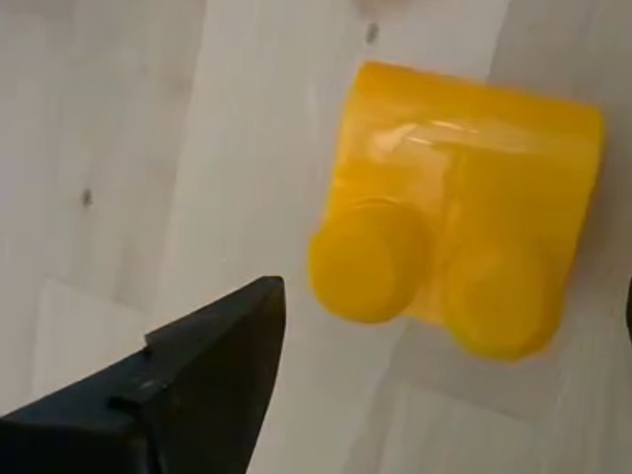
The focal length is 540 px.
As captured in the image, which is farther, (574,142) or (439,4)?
(439,4)

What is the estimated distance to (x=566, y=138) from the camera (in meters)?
0.12

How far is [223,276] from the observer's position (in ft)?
0.65

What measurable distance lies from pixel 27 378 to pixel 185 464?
0.643 ft

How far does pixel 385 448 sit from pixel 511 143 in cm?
12.4

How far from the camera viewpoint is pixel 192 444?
7.1 centimetres

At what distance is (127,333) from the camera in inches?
8.51

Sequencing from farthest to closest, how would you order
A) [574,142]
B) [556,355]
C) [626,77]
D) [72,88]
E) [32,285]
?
1. [32,285]
2. [72,88]
3. [556,355]
4. [626,77]
5. [574,142]

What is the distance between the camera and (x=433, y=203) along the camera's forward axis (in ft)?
0.42

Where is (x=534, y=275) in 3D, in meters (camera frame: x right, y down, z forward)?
(0.048, 0.008, 0.113)

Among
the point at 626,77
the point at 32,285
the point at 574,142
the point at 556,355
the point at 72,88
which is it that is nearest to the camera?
the point at 574,142

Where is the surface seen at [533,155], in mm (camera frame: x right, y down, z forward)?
(50, -19, 117)

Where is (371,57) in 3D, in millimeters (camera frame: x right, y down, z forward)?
(17, -55, 164)

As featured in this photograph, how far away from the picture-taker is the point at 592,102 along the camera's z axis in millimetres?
146

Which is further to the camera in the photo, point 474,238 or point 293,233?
point 293,233

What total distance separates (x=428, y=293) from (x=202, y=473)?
7.4 cm

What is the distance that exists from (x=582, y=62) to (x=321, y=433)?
0.15 m

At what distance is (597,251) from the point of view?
0.15m

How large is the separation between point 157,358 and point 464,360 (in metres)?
0.13

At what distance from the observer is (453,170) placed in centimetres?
12.4

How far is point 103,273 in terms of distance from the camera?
0.698 feet

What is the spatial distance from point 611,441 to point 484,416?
42mm

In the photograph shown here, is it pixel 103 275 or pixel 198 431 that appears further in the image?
pixel 103 275
